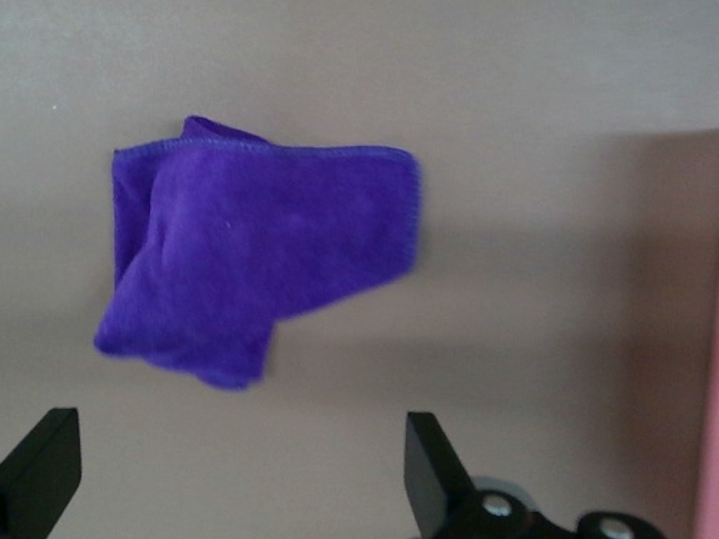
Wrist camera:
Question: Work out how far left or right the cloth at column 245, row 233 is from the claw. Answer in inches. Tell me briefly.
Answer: About 0.3 inches to the left, I think.

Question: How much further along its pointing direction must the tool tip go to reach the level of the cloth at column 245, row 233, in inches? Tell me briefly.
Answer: The cloth at column 245, row 233: 4.8 inches.

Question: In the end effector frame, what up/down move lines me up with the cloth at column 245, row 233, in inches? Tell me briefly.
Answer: Move 1.6 inches up.

